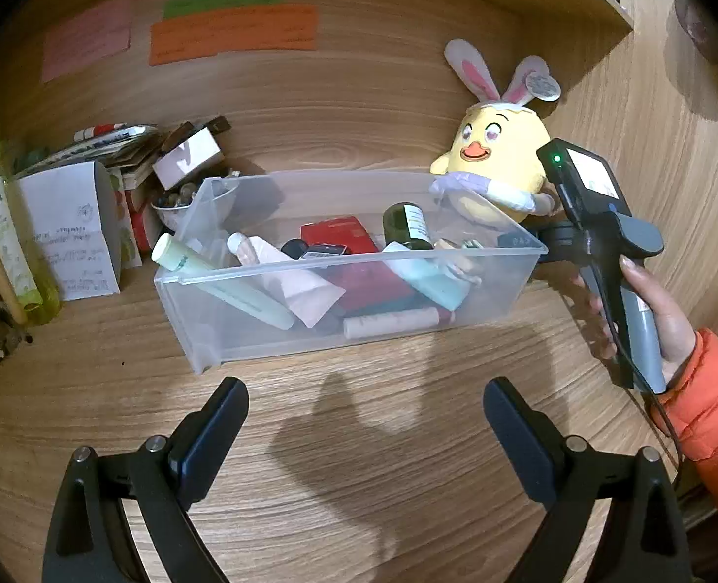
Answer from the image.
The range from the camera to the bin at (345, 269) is 16cm.
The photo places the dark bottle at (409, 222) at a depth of 26cm.
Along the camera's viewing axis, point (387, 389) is 18cm out.
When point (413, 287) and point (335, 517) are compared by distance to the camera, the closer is point (335, 517).
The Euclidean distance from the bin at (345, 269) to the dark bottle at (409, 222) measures 12cm.
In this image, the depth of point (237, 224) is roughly 28cm.
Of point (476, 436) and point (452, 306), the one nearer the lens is point (476, 436).
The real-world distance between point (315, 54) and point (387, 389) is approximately 38cm.
